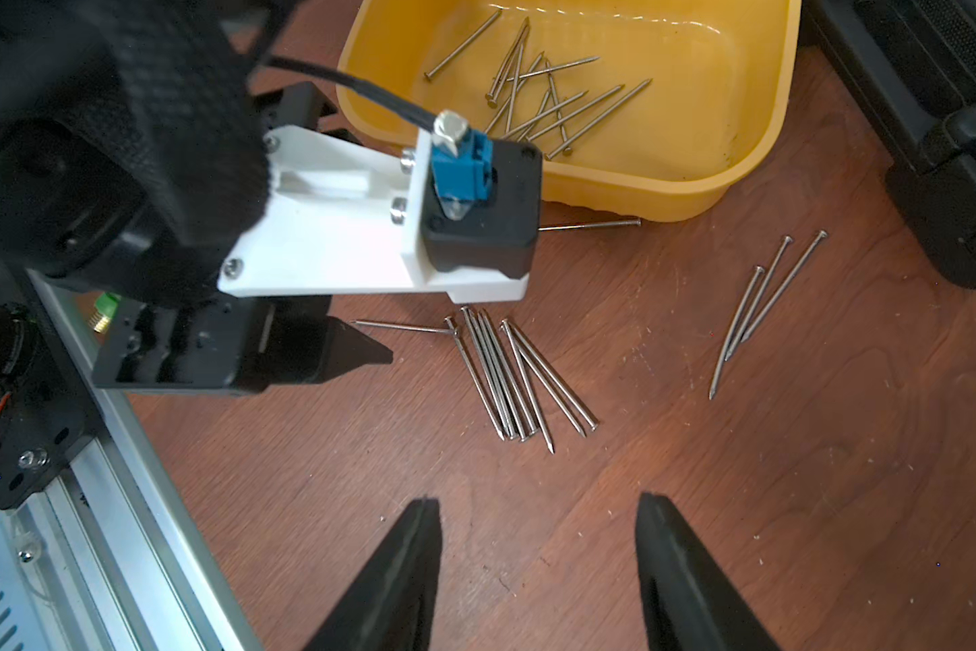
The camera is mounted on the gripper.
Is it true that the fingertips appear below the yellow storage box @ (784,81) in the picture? yes
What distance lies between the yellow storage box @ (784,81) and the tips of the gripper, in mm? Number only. 214
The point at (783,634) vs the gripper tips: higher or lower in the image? lower
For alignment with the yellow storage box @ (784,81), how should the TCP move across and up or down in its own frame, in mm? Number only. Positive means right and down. 114, -65
